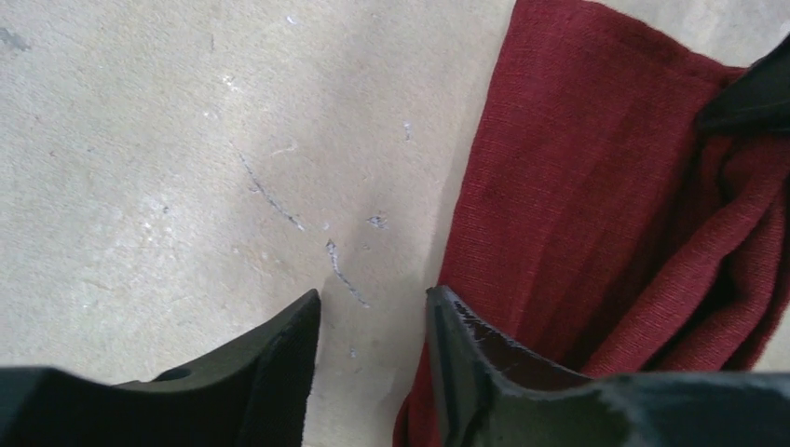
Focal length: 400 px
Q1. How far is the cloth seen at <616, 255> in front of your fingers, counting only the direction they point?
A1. 16mm.

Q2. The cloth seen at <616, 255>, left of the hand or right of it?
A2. Right.

